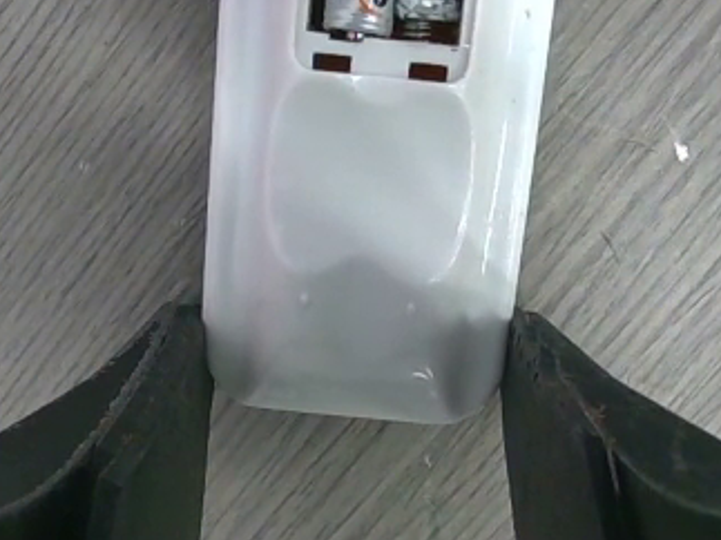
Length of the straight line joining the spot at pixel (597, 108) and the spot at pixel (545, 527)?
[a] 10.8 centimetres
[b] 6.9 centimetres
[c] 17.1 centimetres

[b]

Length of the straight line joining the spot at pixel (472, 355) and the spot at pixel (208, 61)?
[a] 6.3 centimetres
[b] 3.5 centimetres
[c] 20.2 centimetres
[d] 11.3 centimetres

[a]

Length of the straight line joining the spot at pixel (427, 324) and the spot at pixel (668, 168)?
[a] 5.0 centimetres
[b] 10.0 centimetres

[a]

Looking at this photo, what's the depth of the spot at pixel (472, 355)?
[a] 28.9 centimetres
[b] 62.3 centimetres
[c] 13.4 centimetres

[c]

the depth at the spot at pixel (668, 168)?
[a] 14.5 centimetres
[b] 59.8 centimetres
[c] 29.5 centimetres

[a]

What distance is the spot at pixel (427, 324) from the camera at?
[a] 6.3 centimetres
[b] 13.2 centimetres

[b]

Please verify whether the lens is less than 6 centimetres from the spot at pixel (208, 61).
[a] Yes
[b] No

[b]

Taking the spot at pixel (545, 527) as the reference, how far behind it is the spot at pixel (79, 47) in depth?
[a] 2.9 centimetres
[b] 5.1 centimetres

[a]

